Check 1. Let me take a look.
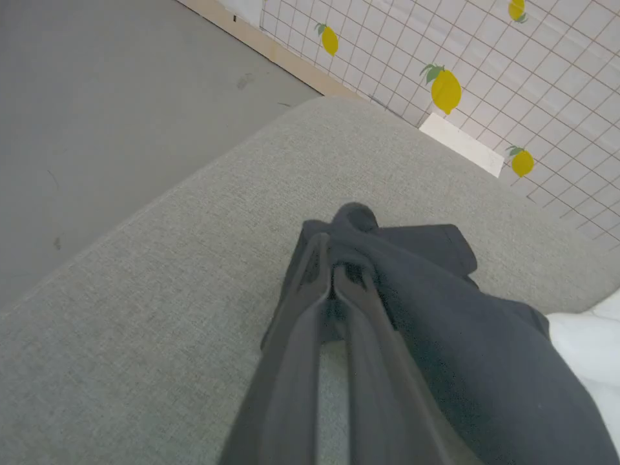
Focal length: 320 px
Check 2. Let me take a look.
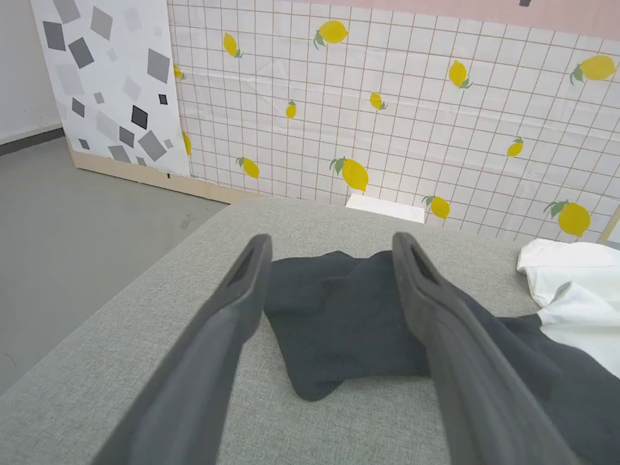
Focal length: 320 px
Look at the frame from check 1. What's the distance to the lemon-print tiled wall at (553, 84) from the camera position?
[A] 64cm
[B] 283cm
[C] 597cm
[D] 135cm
[A] 64cm
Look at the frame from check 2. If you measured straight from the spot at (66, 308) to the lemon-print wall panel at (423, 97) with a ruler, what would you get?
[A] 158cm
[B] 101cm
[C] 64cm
[B] 101cm
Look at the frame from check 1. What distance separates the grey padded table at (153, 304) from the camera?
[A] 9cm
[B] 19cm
[B] 19cm
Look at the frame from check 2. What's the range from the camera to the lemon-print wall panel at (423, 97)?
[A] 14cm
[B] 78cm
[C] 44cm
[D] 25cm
[B] 78cm
